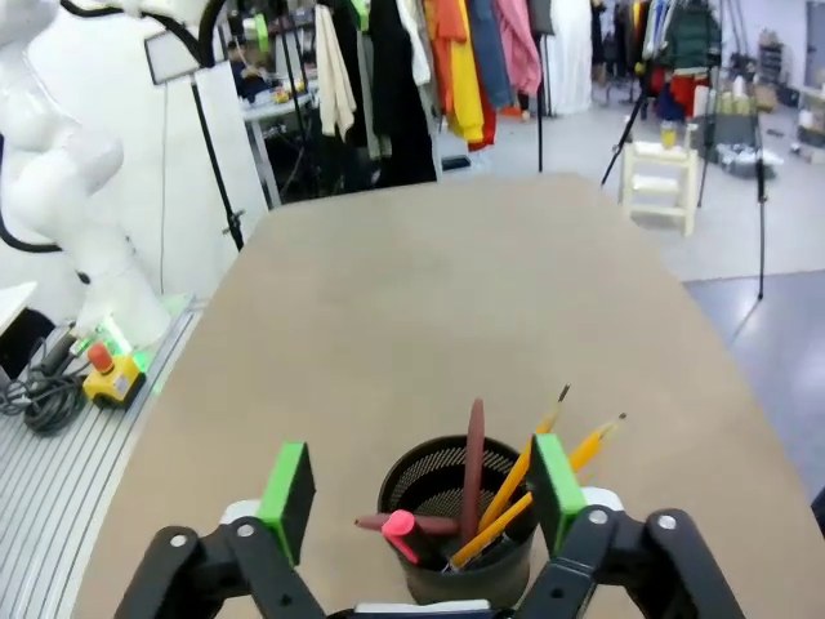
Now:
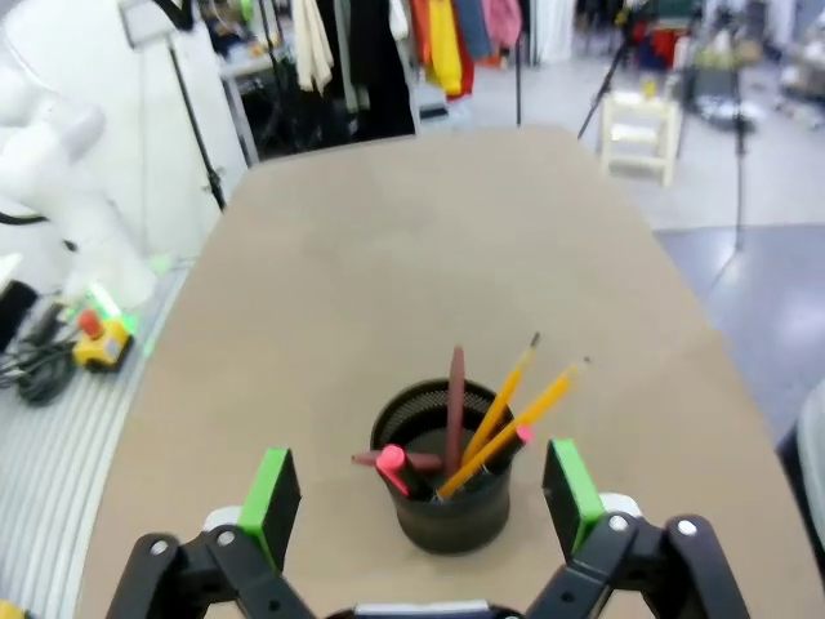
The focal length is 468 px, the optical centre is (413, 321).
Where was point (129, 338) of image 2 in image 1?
[140, 376]
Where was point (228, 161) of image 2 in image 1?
[249, 204]
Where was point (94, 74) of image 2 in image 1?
[119, 108]
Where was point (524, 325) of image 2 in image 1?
[547, 380]
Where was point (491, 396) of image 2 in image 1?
[514, 455]
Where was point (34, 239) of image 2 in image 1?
[48, 268]
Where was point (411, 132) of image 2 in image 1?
[433, 179]
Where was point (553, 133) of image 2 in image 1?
[576, 181]
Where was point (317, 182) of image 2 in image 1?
[336, 227]
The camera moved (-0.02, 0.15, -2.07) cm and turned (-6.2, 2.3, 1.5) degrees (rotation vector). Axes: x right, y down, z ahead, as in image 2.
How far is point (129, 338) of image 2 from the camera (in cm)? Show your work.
Match in image 1: (140, 376)
Lens distortion: too large to triangulate
Estimated depth ≈ 70.6 cm
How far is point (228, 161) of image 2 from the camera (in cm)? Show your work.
Match in image 1: (249, 204)
Lens distortion: too large to triangulate
Estimated depth ≈ 214.4 cm
